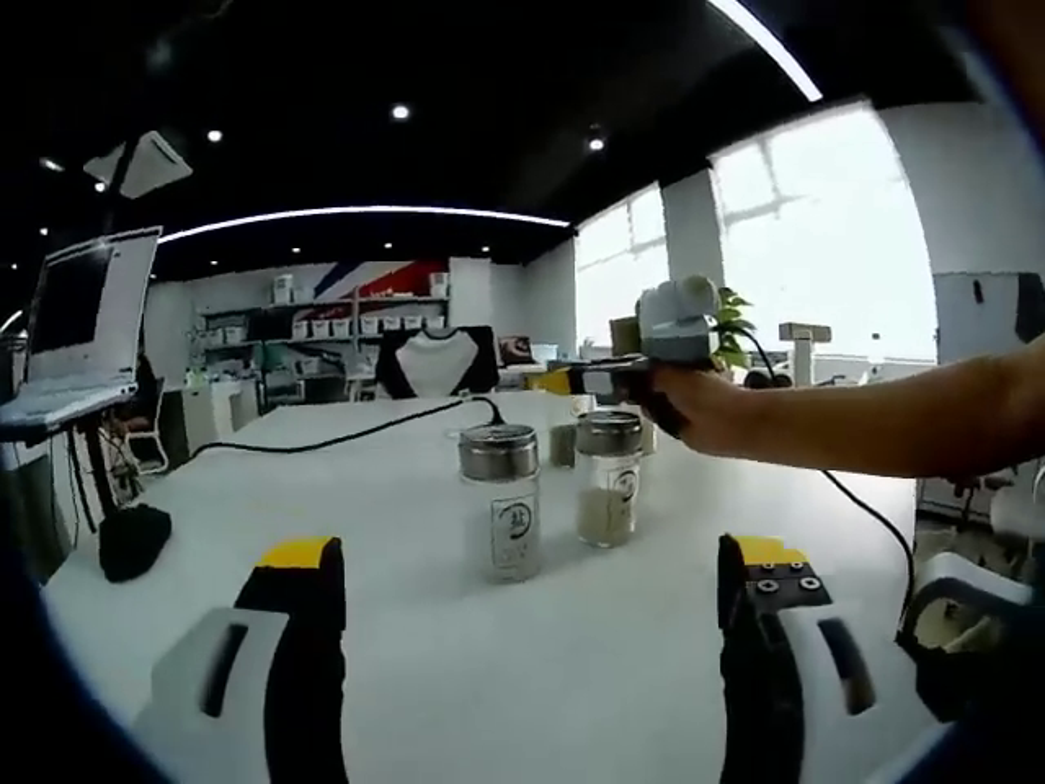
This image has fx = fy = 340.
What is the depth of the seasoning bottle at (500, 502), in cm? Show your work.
True span ≈ 3.8 cm
Edges: (468, 503), (537, 502)
Span in pixels = √((537 − 468)² + (503 − 502)²) = 69 px
Depth = focal length × true span / span in pixels = 340 × 3.8 / 69 = 18.7 cm
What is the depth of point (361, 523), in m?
0.26
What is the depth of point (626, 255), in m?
3.06
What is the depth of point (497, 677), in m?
0.11
